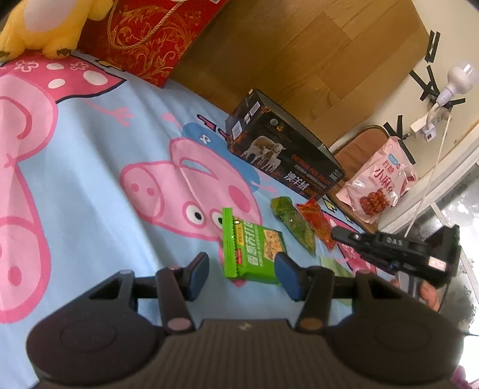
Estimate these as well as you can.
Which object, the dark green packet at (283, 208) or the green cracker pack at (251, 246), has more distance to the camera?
the dark green packet
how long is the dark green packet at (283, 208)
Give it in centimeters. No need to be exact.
around 9 centimeters
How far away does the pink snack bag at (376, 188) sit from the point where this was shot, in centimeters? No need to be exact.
around 52 centimeters
